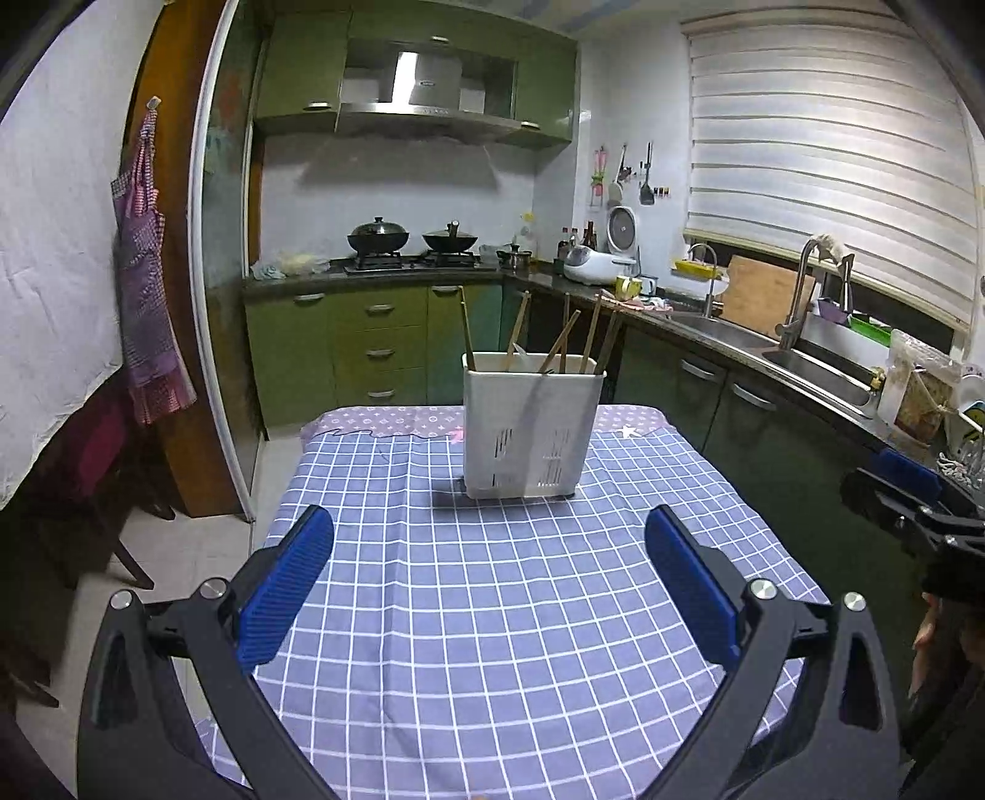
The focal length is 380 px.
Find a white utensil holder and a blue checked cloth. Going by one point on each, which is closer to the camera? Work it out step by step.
White utensil holder: pixel (528, 423), depth ≈ 38.9 cm
Blue checked cloth: pixel (466, 648), depth ≈ 25.8 cm
Compare the depths: 25.8 < 38.9
Answer: blue checked cloth
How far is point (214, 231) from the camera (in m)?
1.00
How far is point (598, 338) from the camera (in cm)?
131.1
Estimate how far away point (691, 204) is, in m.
1.41
